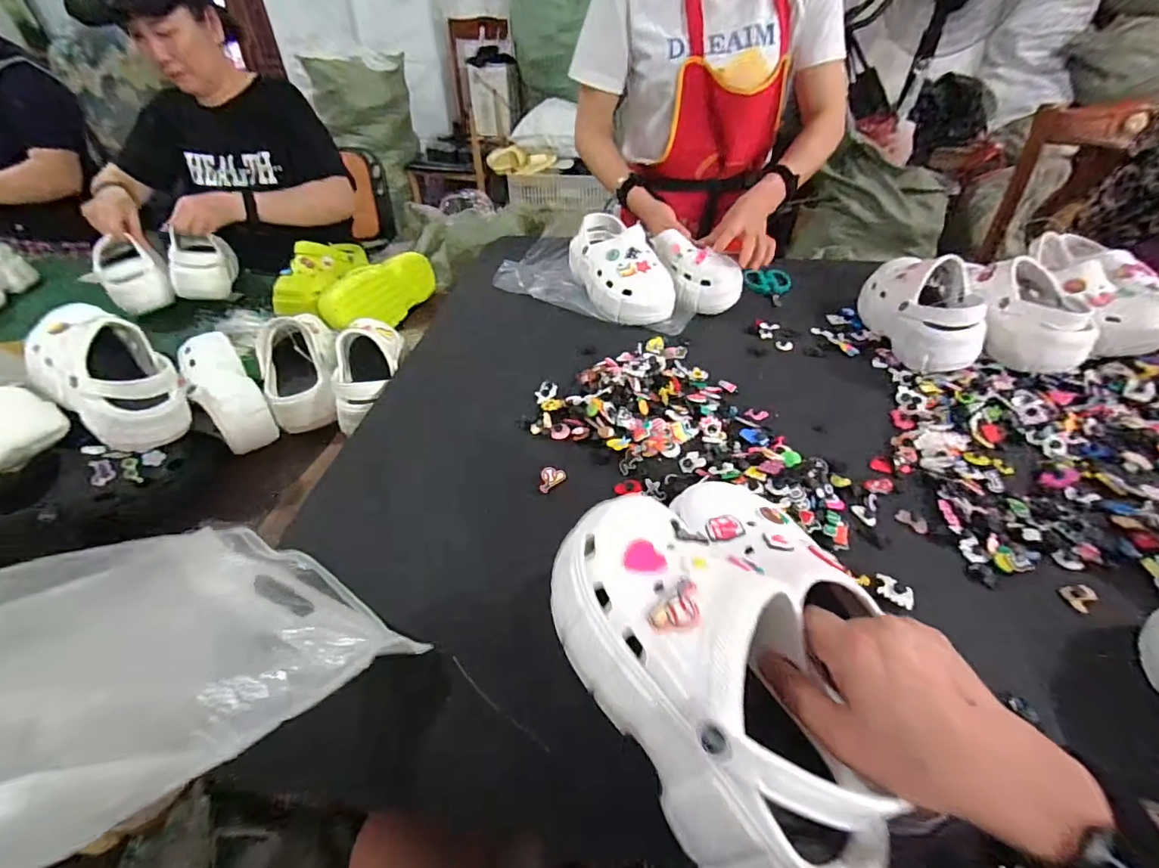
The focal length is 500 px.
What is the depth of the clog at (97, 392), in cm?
64.0
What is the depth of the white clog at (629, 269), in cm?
86.2
